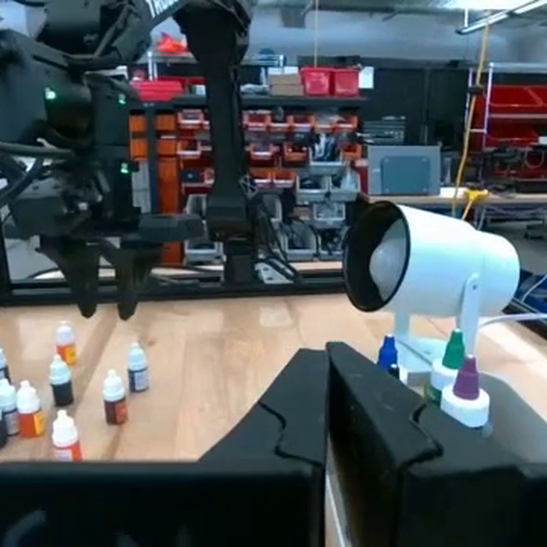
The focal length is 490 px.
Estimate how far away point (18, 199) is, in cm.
36.4
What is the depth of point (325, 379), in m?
0.09
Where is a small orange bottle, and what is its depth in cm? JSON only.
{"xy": [29, 404], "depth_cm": 40.9}
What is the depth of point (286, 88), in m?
2.24
